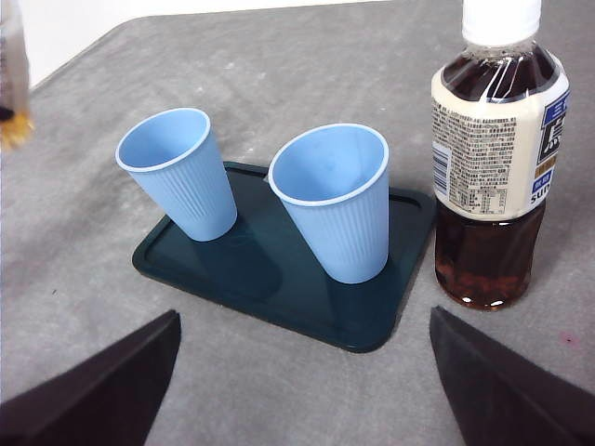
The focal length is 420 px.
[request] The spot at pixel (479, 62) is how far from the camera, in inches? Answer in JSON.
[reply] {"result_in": 7.3}
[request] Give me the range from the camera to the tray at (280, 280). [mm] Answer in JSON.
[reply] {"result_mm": 352}
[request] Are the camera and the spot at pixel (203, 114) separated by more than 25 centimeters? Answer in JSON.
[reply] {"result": true}
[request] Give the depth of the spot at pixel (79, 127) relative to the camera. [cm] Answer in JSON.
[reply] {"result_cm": 63.8}
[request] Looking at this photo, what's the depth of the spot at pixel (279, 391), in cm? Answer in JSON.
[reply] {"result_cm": 29.4}
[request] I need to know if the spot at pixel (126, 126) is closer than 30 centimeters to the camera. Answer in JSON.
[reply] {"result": false}
